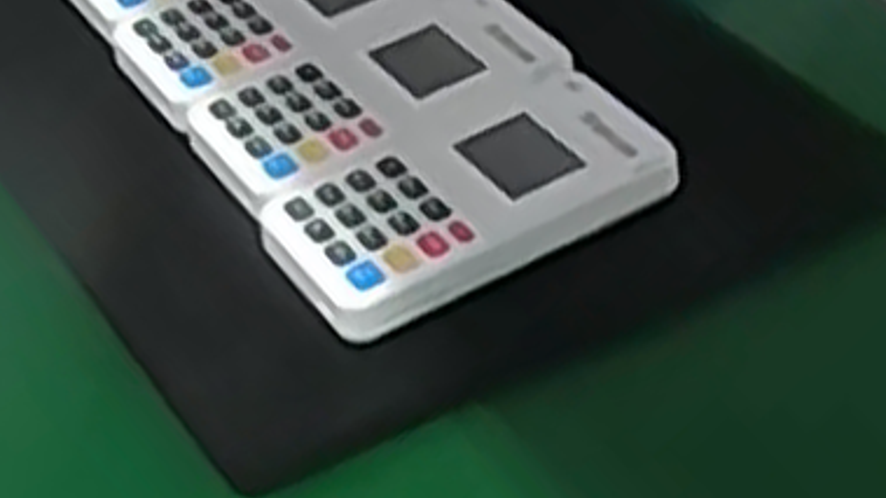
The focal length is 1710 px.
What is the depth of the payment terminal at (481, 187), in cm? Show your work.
Edges: (290, 283), (637, 114)
Real span ≈ 12.1 cm
Apparent span = √((637 - 290)² + (283 - 114)²) = 386 px
Depth = focal length × real span / apparent span = 1710 × 12.1 / 386 = 53.6 cm
